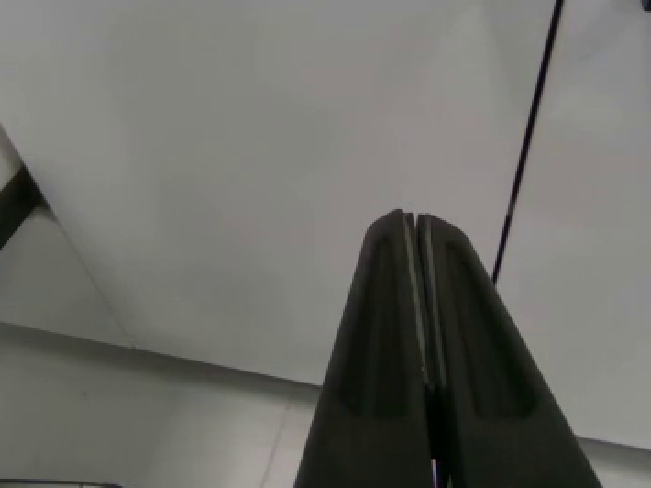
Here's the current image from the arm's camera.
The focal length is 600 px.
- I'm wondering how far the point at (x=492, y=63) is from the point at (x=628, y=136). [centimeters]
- around 10.3 cm
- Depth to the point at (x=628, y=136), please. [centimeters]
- around 37.4 cm
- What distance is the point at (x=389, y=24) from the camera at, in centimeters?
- around 35.4 cm
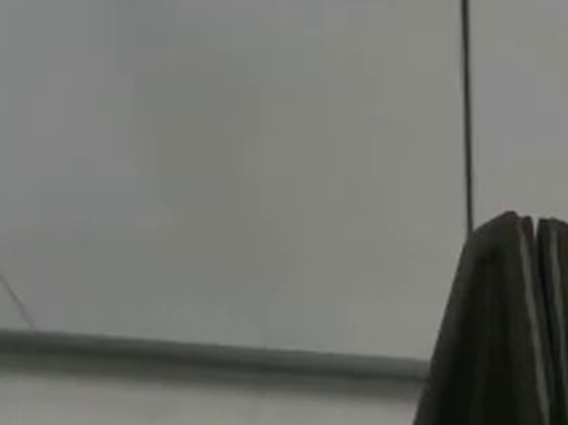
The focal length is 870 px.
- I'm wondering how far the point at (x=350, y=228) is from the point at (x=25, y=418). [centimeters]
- around 42.7 cm
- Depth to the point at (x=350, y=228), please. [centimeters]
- around 65.8 cm
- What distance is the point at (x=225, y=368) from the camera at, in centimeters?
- around 89.9 cm
